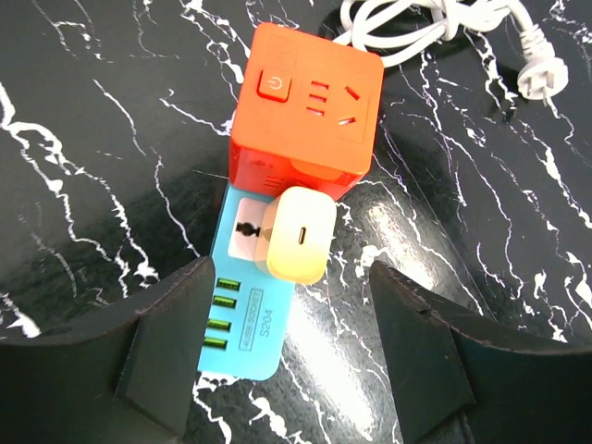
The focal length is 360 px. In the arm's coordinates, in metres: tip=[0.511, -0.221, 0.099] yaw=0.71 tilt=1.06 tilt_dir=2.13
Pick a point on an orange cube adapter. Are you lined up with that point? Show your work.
Orange cube adapter: at (305, 125)
Going straight down, the gripper lands at: (287, 273)
Gap right in the picture: about 0.001 m
Gap up in the picture: about 0.060 m
Picture right, in the arm's axes = (cos(yaw), sin(yaw)) = (cos(0.71), sin(0.71)) = (0.758, 0.652)
Picture up, in the arm's axes = (-sin(yaw), cos(yaw)) = (-0.652, 0.758)
Move = gap right * picture right + gap up * picture up = 0.001 * (0.758, 0.652) + 0.060 * (-0.652, 0.758) = (-0.038, 0.046) m
Target = tip + move = (0.511, -0.221) + (-0.038, 0.046) = (0.473, -0.175) m
Length of the move = sqrt((-0.038)^2 + 0.046^2) = 0.060 m
Lined up (within 0.02 m)? 0.060 >= 0.02, so no
